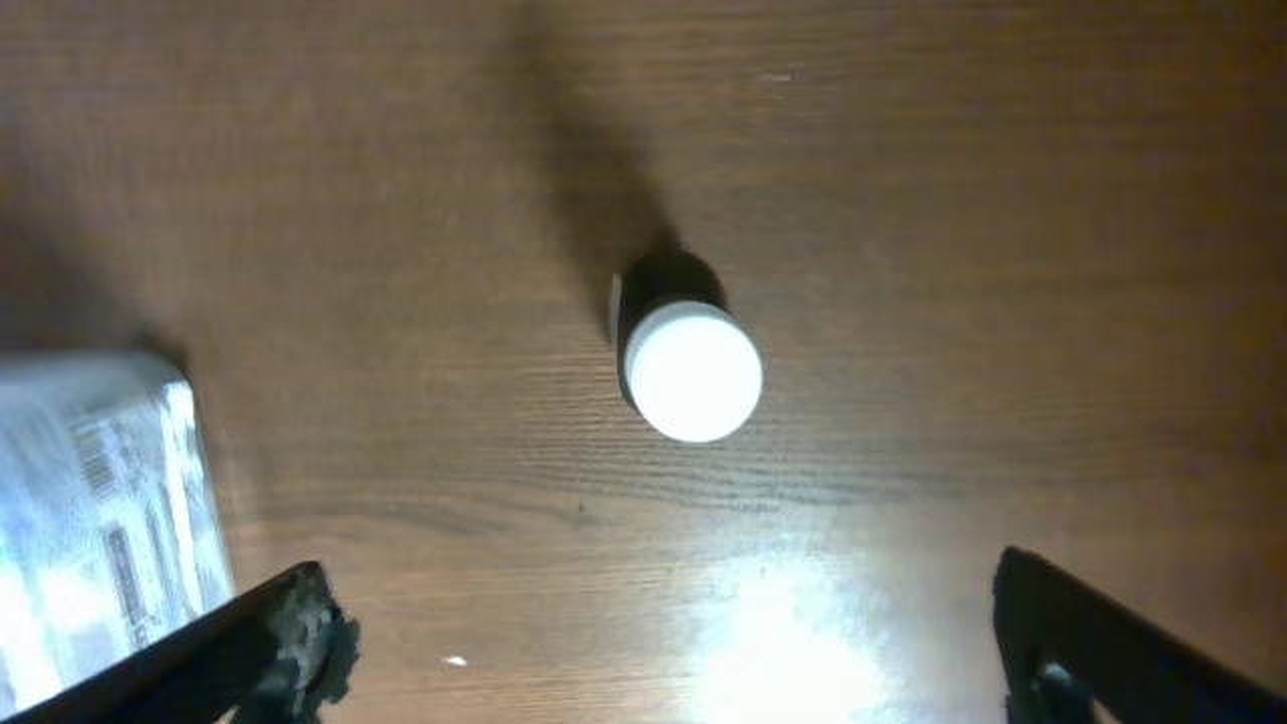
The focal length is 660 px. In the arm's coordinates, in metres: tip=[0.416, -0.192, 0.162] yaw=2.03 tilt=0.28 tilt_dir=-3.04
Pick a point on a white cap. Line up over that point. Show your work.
White cap: pixel (694, 373)
Spot straight below the gripper: (597, 376)
Error right in the image ≈ 0.018 m
Error up in the image ≈ 0.022 m
Image right, in the arm's axes = (cos(yaw), sin(yaw)) = (cos(2.03), sin(2.03)) = (-0.443, 0.896)
Image up, in the arm's axes = (-sin(yaw), cos(yaw)) = (-0.896, -0.443)
Move = error right × image right + error up × image up = 0.018 × (-0.443, 0.896) + 0.022 × (-0.896, -0.443) = (-0.028, 0.006) m
Target = tip + move = (0.416, -0.192) + (-0.028, 0.006) = (0.388, -0.186) m
Length of the move = √((-0.028)² + 0.006²) = 0.029 m
Lined up already (within 0.02 m)? 0.029 ≥ 0.02, so no
